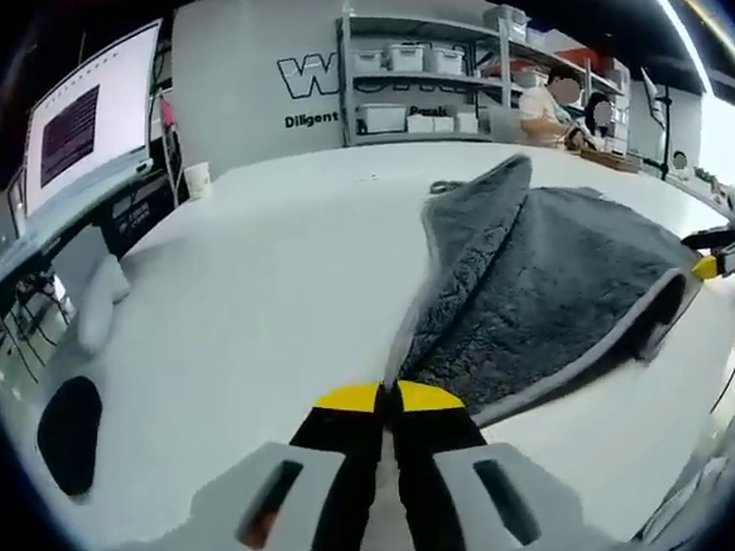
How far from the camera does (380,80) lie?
7.837 feet

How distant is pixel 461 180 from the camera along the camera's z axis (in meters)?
0.453

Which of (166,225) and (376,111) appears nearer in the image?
(166,225)

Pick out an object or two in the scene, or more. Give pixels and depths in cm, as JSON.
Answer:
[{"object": "white table", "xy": [254, 302], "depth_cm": 20.0}]

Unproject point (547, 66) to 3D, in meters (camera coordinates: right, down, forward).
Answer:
(2.450, -2.903, 2.190)

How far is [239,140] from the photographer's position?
250.5 centimetres

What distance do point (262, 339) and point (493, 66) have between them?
357.5 cm

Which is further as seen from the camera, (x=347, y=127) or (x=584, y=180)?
(x=347, y=127)

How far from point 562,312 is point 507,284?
0.048 metres

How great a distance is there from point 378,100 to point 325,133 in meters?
0.739

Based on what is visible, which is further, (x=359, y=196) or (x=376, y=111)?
(x=376, y=111)

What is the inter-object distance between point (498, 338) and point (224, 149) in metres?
3.257

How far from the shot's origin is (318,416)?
3.27 inches

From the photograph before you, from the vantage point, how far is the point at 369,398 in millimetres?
96

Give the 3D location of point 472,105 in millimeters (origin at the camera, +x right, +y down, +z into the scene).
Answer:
(1311, -2158, 2705)

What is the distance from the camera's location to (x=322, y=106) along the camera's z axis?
2.567 m

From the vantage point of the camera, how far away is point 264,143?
261.5 cm

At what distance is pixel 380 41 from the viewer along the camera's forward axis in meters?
2.086
